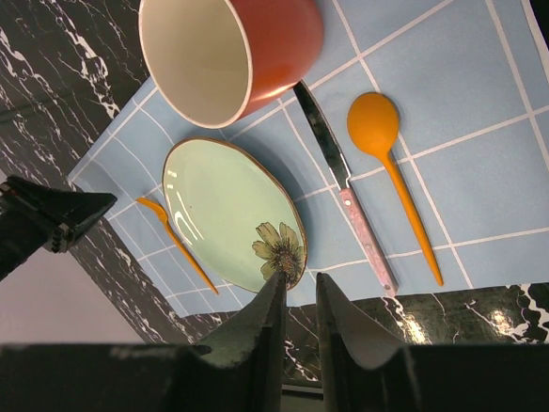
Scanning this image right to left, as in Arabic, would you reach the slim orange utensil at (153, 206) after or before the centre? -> after
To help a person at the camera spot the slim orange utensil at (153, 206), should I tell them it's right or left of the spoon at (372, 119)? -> left
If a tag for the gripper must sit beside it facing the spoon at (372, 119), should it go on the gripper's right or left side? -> right
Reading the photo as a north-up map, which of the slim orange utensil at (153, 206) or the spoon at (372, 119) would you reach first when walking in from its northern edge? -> the spoon
